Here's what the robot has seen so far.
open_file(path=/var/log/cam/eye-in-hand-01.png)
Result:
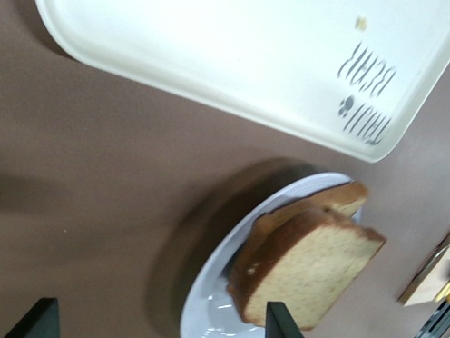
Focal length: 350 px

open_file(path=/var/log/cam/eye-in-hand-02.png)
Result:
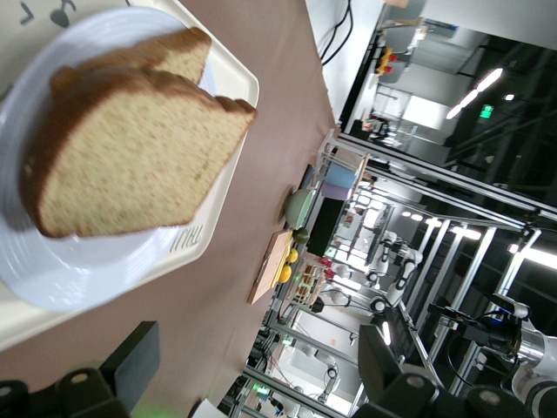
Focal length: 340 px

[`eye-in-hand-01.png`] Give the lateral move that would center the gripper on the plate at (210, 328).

right 3.5 centimeters

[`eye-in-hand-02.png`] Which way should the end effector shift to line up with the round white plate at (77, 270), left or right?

left

